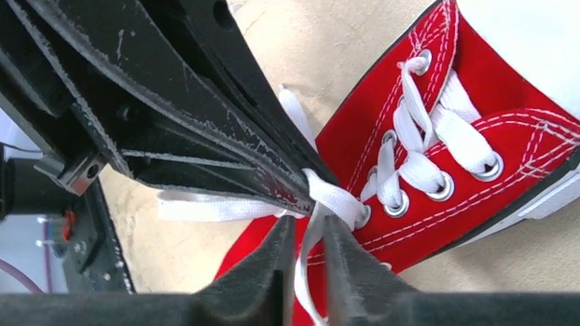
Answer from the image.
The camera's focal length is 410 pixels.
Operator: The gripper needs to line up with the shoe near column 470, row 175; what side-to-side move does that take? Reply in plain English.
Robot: The sideways correction needed to align the end effector with the shoe near column 470, row 175 is 50 millimetres right.
